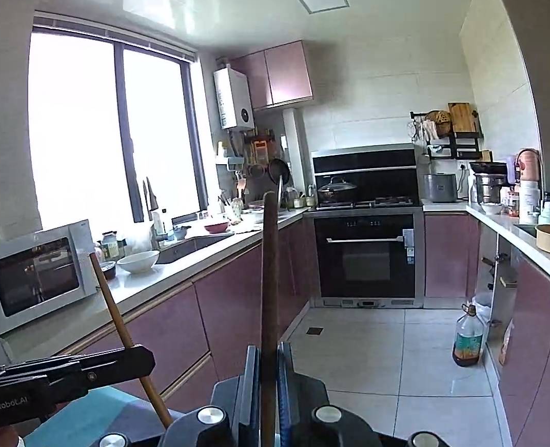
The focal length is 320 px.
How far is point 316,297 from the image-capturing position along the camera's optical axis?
250.3 centimetres

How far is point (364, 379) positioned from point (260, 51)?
106.98 inches

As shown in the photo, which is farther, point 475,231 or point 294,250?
point 294,250

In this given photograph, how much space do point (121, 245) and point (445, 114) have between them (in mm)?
2582

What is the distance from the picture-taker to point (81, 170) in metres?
1.43

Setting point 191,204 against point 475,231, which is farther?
point 191,204

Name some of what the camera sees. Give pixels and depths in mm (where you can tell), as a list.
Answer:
- oil bottle (469,338): 1364 mm
- dark brown chopstick (269,271)
- oven (367,256): 2288 mm

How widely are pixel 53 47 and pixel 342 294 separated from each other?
2.62 metres

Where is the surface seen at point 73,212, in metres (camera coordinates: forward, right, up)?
(1.365, -1.014, 0.095)

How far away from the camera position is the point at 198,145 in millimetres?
2434

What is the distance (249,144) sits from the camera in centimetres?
281.3

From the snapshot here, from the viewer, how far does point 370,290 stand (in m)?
2.33

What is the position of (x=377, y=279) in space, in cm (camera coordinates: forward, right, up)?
(228.8, 78.2, -41.2)

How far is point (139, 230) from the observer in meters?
1.54

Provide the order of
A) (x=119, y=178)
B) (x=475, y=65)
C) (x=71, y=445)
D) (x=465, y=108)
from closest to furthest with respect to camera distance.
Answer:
(x=71, y=445)
(x=119, y=178)
(x=475, y=65)
(x=465, y=108)

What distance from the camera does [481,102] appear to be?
2.04 meters

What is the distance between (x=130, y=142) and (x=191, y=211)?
30.64 inches

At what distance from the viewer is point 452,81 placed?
2255mm
